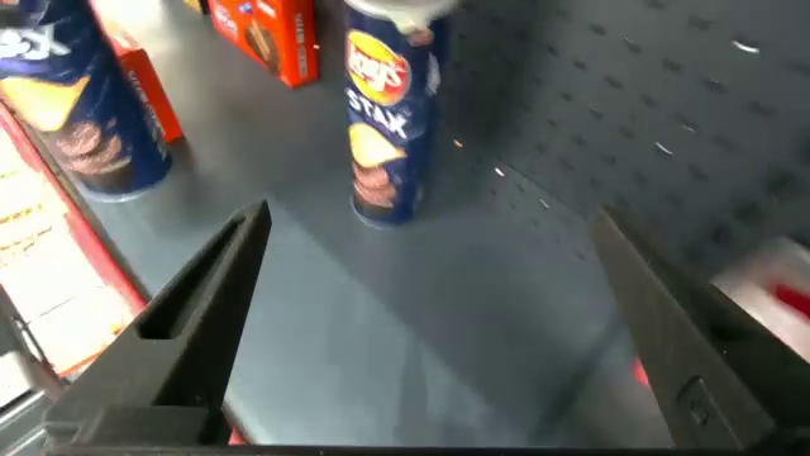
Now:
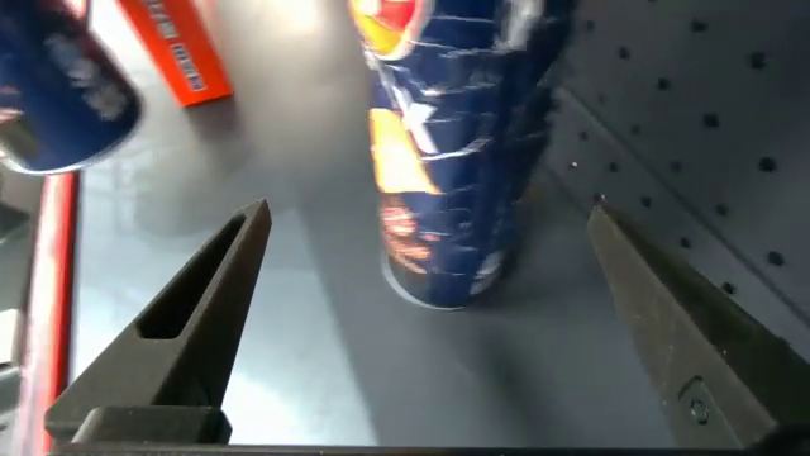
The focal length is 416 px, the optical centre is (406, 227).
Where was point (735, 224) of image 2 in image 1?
[504, 142]
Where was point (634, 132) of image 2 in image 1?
[453, 109]
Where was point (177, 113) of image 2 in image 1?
hidden
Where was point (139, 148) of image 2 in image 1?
hidden
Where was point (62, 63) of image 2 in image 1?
[144, 125]
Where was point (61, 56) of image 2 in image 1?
[143, 120]
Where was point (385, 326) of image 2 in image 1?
[354, 244]
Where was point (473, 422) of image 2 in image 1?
[418, 273]
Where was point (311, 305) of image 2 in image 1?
[306, 246]
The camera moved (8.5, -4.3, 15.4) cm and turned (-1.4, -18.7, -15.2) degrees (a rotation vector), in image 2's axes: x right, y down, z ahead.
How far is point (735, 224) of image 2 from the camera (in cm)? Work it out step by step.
In image 1: (504, 142)
Lens distortion: small
Corrected for the turn = (504, 142) rotated by (1.4, 18.7, 15.2) degrees = (690, 171)
Shift in y = 171 - 224 = -53 px
Pixels from centre = 171 - 227 = -56 px
Depth = (focal length × move down - pixels from centre × move ahead) / shift = (416 × (-4.3) - (-56) × 15.4) / (-53) = (-1788.8 - (-862.4)) / (-53) = -926.4 / (-53) = 17.5 cm
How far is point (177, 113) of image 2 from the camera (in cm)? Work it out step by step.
In image 1: hidden, so can't triangulate
Depth ≈ 32.3 cm
